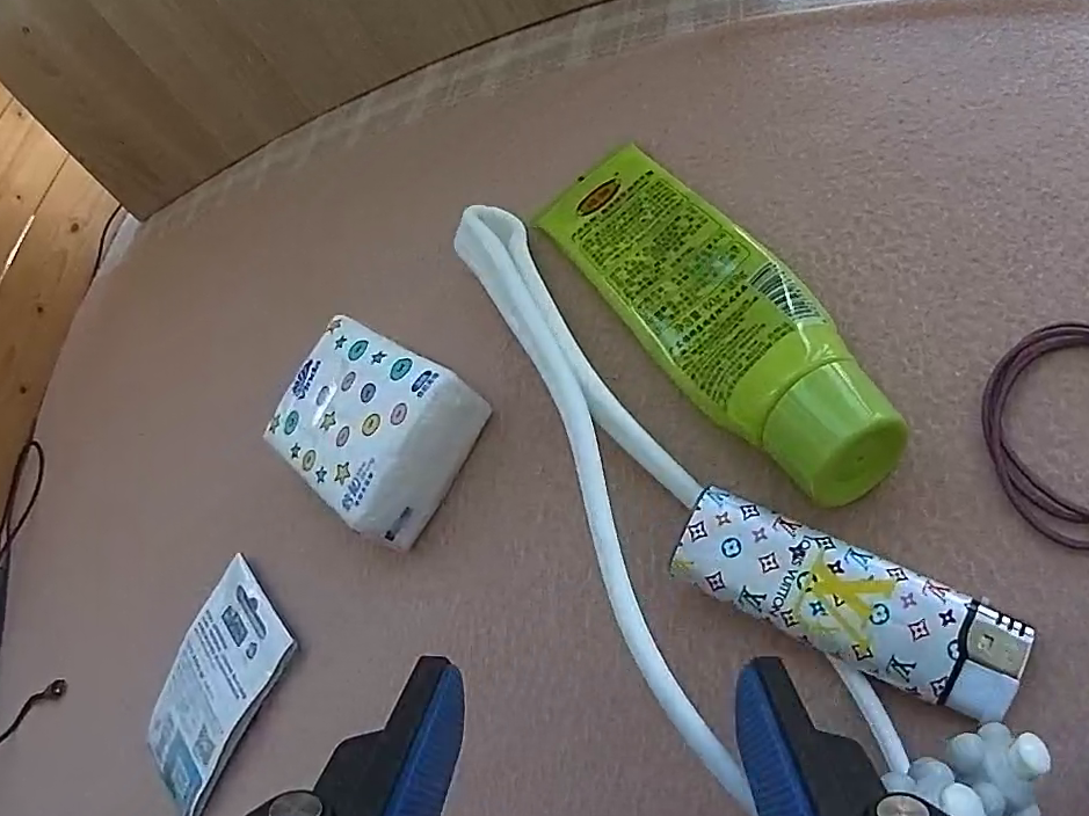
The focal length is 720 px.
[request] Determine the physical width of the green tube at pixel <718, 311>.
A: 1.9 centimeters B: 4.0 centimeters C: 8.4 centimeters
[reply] B
